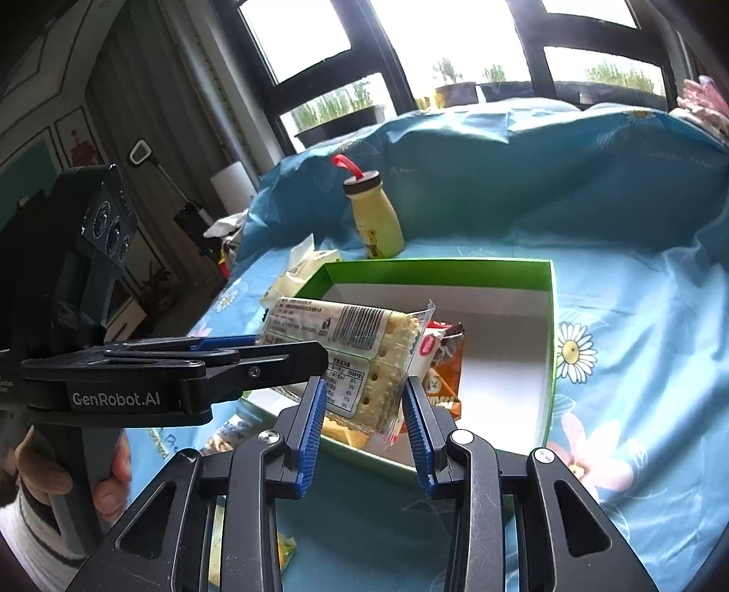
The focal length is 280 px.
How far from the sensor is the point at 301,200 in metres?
0.63

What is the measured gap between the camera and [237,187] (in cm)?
104.5

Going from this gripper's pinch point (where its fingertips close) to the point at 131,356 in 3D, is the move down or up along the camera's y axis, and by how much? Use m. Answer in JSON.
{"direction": "up", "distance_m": 0.021}

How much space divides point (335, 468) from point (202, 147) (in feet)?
5.04

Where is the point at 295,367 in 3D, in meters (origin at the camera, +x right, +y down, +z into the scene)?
(-0.029, 0.025, 0.120)

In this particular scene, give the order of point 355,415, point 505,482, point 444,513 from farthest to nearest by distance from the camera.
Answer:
point 444,513, point 355,415, point 505,482

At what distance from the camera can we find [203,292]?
183.7cm

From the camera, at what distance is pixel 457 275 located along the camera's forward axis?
0.27 meters

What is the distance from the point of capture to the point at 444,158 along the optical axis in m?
0.41

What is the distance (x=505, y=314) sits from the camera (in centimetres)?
27.3

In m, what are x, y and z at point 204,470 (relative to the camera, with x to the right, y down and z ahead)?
(-0.046, 0.046, 0.062)

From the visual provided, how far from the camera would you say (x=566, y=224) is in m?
0.31

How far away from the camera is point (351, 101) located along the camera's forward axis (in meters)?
1.01

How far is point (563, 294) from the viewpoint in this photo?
258 mm

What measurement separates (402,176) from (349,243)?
16.2cm

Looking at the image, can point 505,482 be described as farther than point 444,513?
No

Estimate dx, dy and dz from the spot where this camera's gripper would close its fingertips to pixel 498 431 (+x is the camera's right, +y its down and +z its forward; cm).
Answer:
(10.7, 5.8, 6.0)

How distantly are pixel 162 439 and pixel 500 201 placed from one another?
62.7 centimetres

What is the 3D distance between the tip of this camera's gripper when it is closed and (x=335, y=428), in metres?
0.09

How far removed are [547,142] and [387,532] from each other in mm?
521

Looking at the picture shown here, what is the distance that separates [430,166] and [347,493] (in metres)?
0.48

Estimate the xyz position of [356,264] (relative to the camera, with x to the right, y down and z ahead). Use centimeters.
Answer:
(-0.7, -5.6, 33.1)

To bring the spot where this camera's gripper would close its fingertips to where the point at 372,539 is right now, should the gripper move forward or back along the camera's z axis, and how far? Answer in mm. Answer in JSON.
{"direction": "forward", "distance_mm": 28}

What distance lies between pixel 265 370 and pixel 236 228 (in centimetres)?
82.1

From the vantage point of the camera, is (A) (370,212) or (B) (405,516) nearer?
(B) (405,516)

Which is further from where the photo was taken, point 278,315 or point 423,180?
point 423,180

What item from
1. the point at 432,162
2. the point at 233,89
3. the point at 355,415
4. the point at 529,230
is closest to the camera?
the point at 355,415
